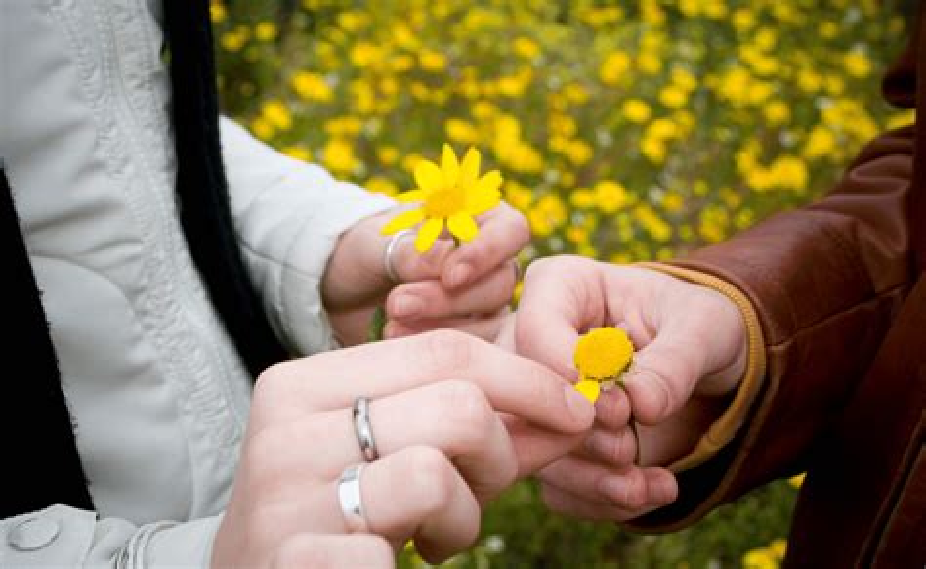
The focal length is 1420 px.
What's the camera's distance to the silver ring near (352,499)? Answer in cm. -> 42.4
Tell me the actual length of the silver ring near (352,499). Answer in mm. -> 20
